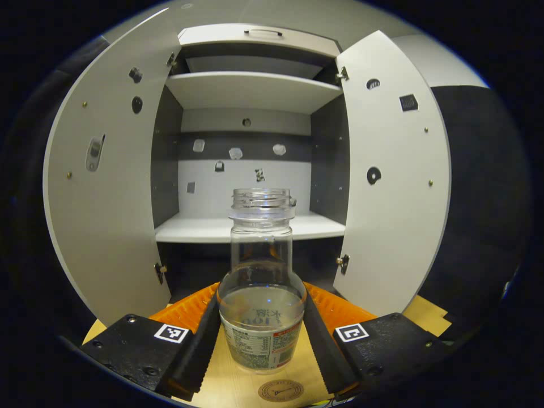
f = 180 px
Operator: Where along the depth axis is the spot at pixel 268,215, counting from the camera (centimetres)? Round it.
Robot: 10 cm
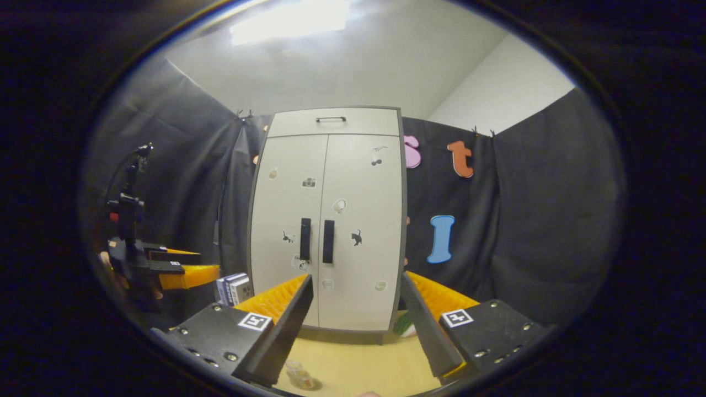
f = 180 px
Operator: Where along the depth axis is the spot at pixel 501,243, counting from the camera (centimetres)? Round it.
Robot: 83 cm
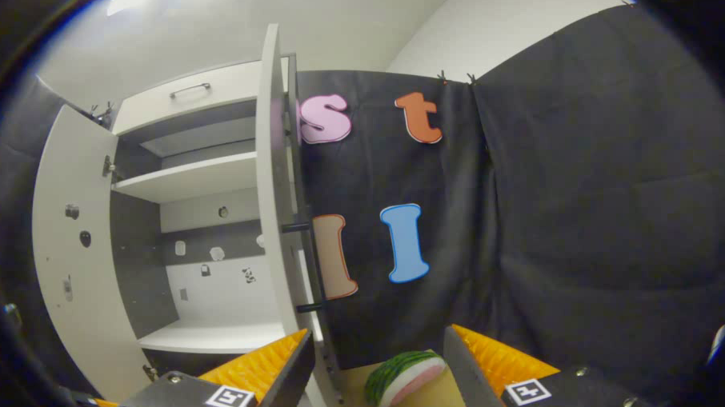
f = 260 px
Operator: Where along the depth axis is the spot at pixel 518,185, counting from the camera (centimetres)? Round it.
Robot: 92 cm
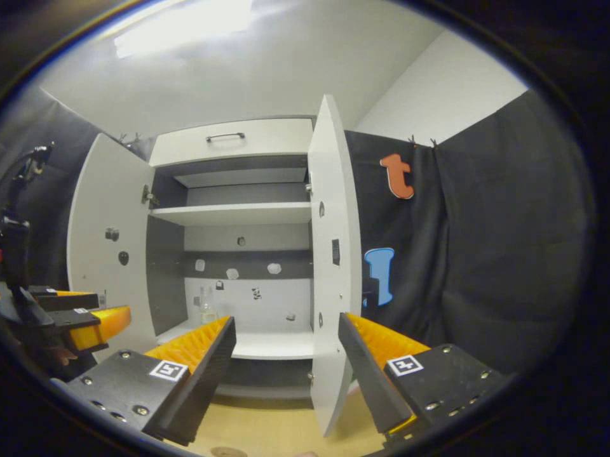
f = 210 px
Operator: Where along the depth axis is the spot at pixel 405,196, counting from the camera (centimetres)? Round it.
Robot: 98 cm
